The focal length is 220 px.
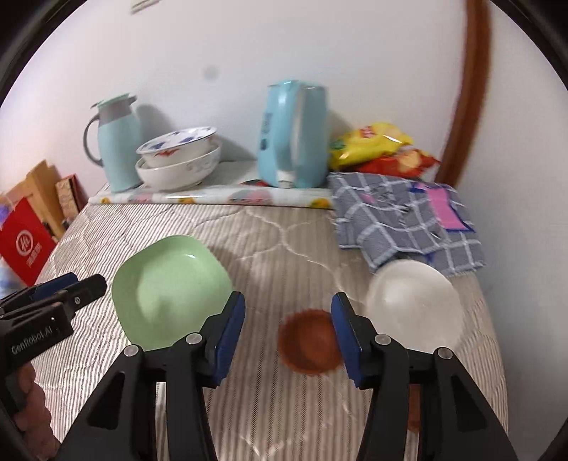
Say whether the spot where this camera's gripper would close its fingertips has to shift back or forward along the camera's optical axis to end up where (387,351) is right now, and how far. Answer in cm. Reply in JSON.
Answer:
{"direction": "back", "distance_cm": 6.2}

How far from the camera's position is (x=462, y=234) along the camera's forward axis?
29.1cm

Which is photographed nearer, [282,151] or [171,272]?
[171,272]

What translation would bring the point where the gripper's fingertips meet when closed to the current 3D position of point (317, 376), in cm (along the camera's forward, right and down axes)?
(6.8, 3.0, 10.5)

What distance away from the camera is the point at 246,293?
0.27 metres

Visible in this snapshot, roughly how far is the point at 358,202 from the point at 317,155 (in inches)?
5.39

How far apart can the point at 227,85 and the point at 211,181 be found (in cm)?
23.2

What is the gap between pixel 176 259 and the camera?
269 mm

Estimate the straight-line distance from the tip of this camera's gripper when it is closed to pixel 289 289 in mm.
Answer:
145

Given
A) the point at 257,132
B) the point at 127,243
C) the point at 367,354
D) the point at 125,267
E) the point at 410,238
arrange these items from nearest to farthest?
the point at 367,354 → the point at 125,267 → the point at 410,238 → the point at 127,243 → the point at 257,132

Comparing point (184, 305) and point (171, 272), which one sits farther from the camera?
point (171, 272)

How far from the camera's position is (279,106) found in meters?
0.27

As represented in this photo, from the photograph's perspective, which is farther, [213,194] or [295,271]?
[213,194]

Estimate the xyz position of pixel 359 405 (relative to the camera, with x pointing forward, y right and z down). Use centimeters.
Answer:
(17.2, 7.3, 17.0)

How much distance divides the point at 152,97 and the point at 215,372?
62.0 centimetres

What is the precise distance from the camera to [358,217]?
0.29 m

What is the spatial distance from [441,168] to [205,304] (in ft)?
2.15

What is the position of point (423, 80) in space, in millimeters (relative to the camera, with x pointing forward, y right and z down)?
(342, 325, -388)

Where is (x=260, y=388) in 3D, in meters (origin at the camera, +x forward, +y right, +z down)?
(0.186, -0.029, 0.151)

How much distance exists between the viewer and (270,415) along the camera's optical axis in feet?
0.55

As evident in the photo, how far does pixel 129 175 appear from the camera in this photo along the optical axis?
40.9 centimetres

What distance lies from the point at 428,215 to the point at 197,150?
0.43 m

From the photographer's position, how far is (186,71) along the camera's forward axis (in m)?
0.35

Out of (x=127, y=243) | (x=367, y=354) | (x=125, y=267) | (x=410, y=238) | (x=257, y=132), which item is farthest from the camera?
(x=257, y=132)

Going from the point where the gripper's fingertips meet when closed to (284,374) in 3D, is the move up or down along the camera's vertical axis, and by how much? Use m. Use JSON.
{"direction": "down", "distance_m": 0.102}

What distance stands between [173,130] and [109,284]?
41.4 centimetres

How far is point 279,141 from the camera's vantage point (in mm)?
293
